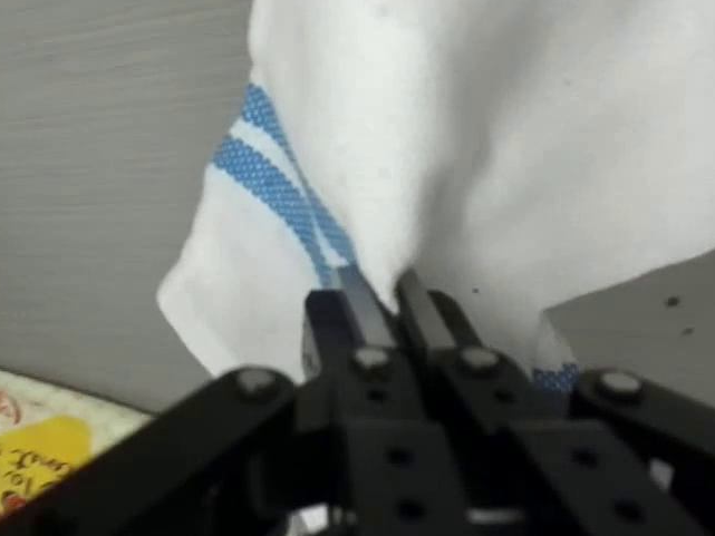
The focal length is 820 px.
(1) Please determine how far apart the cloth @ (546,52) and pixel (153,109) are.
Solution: 0.269 metres
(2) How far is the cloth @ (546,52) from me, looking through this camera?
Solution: 0.164 metres
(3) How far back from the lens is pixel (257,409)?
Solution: 0.114 metres
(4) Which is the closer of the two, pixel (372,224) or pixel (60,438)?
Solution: pixel (372,224)
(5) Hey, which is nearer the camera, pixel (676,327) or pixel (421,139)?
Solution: pixel (421,139)
